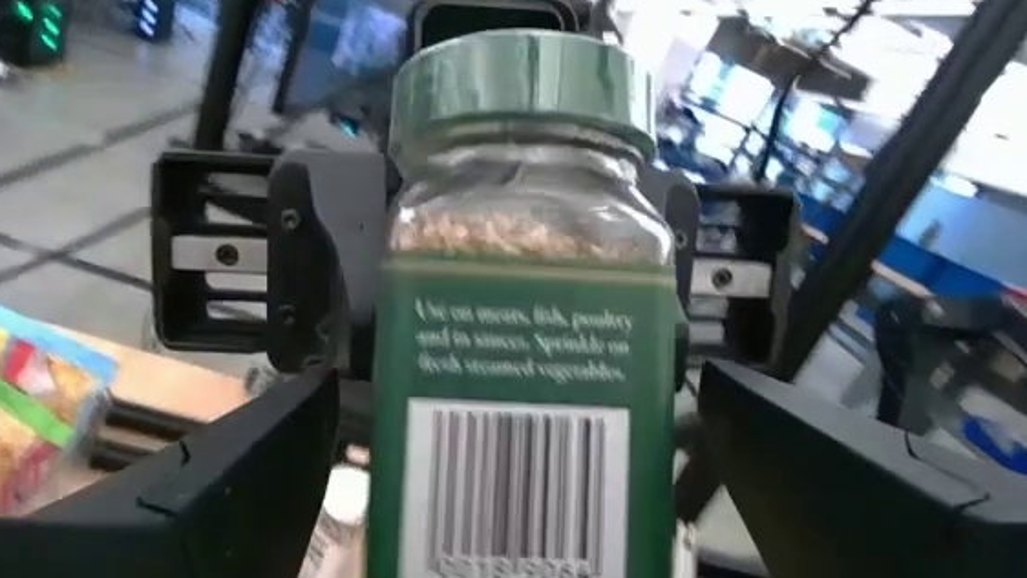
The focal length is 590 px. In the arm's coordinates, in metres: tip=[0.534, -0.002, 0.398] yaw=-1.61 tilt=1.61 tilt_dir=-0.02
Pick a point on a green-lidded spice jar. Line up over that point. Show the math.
Green-lidded spice jar: at (516, 291)
Spot straight below the gripper: (516, 382)
Gap right in the image: about -0.011 m
Gap up in the image: about -0.022 m (as if seen from straight overhead; perspective puts the point's pixel above the landing spot)
Image right, in the arm's axes = (cos(yaw), sin(yaw)) = (cos(-1.61), sin(-1.61)) = (-0.039, -0.999)
Image up, in the arm's axes = (-sin(yaw), cos(yaw)) = (0.999, -0.039)
Move = gap right * image right + gap up * image up = -0.011 * (-0.039, -0.999) + (-0.022) * (0.999, -0.039) = (-0.022, 0.012) m
Target = tip + move = (0.534, -0.002) + (-0.022, 0.012) = (0.512, 0.010) m
Distance to move = sqrt((-0.022)^2 + 0.012^2) = 0.025 m
Lined up to begin with (within 0.02 m)? 0.025 >= 0.02, so no
